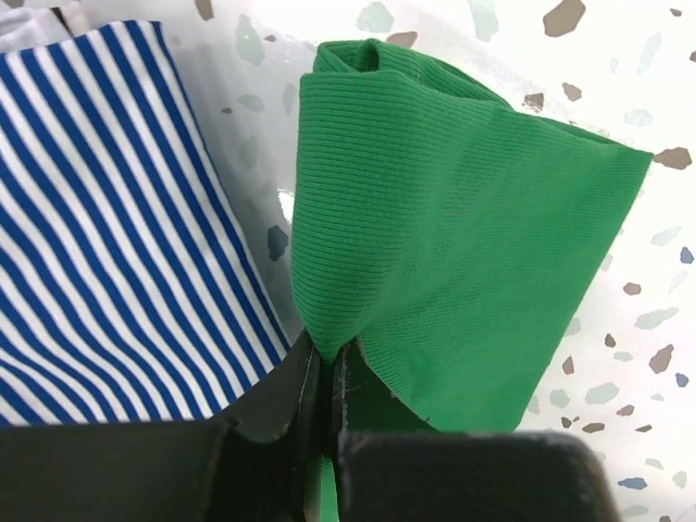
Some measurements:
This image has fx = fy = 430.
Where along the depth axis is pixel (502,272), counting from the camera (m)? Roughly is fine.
Approximately 0.20 m.
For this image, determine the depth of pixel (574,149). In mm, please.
About 184 mm.
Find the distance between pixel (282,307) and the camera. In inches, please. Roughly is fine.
I'd say 10 in.
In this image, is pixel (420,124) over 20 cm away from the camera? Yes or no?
No
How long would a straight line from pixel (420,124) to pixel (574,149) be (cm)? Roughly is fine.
About 11 cm.
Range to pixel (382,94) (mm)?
Close to 109 mm.
